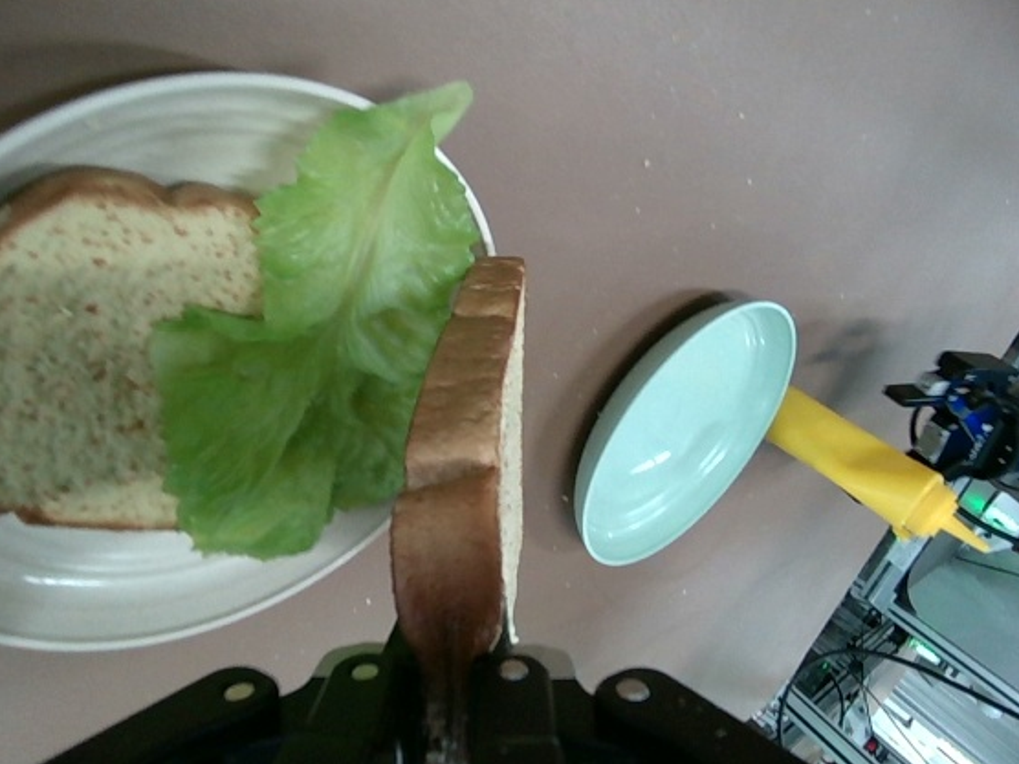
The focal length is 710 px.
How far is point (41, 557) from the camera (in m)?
0.229
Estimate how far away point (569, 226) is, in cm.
32.8
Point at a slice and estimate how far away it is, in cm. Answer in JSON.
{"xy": [32, 398], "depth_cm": 19.0}
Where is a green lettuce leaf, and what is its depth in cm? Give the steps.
Position in the image: (288, 402)
Edges: (231, 552), (372, 108)
Span in pixels = sqrt((372 - 231)^2 + (552 - 108)^2) = 466 px
Real span ≈ 15.5 cm
Distance = focal length * real span / span in pixels = 710 * 15.5 / 466 = 23.6 cm
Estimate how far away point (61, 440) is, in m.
0.201
